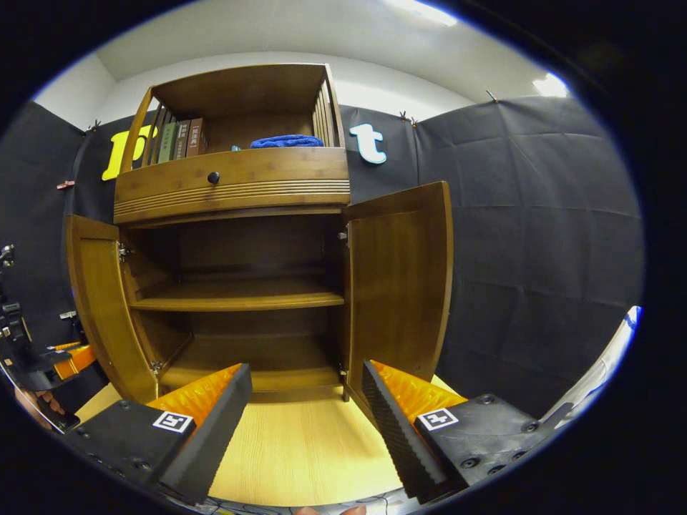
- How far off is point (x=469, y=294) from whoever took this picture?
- 38.8 inches
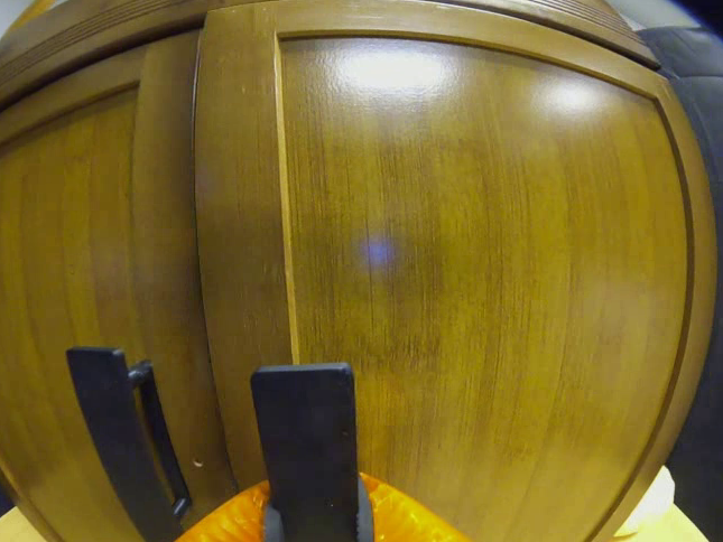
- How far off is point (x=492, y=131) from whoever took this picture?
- 4.8 inches
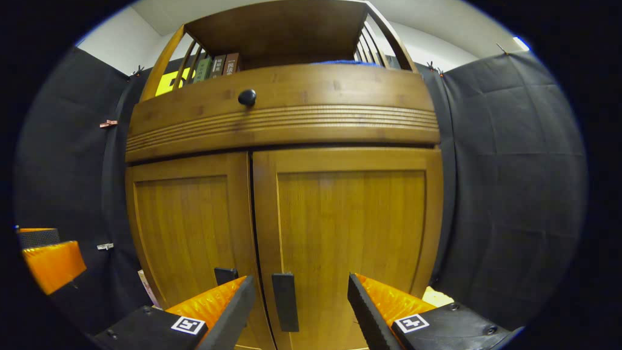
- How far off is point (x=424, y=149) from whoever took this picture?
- 9.6 inches
